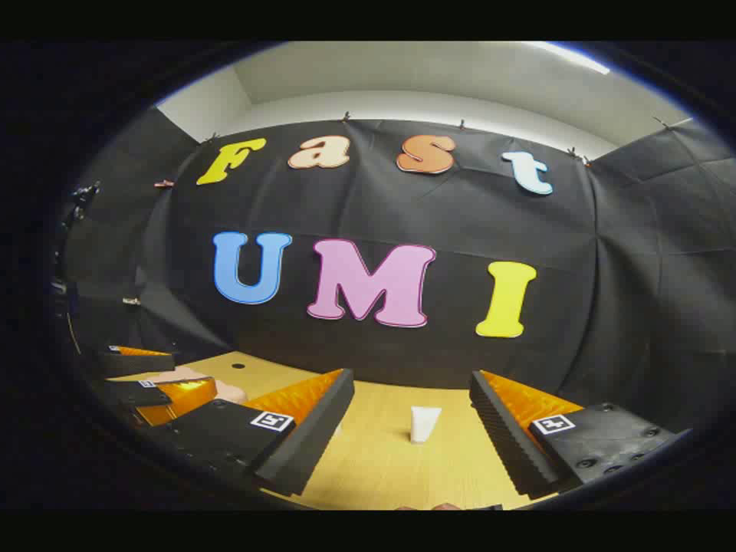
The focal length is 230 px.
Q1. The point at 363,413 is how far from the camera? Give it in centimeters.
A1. The depth is 55.4 centimeters.

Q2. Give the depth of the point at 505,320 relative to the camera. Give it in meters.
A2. Looks like 0.634 meters.

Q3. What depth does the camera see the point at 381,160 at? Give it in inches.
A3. About 28.6 inches from the camera.

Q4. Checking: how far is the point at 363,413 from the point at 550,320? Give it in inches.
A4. Around 28.0 inches.

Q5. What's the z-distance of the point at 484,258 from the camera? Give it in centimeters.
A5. It's 65.4 centimeters away.

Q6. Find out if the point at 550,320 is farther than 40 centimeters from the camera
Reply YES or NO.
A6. YES

